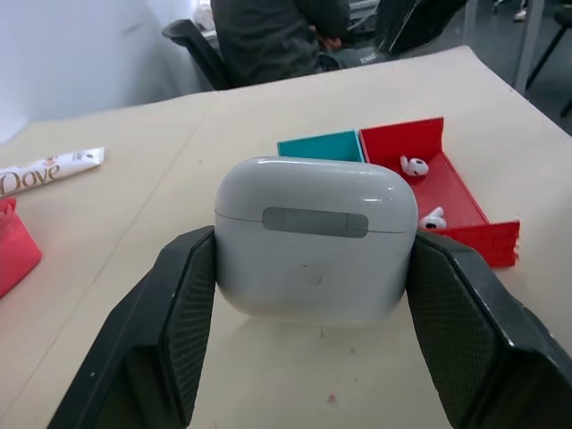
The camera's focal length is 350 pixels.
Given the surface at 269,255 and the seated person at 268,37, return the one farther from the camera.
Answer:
the seated person at 268,37
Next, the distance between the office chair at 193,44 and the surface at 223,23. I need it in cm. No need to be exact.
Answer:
17cm
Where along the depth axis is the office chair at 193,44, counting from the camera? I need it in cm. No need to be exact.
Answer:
90cm
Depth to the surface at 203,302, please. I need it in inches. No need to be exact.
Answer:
3in
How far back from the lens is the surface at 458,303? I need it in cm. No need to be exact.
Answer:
7cm
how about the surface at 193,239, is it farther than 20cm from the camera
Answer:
no
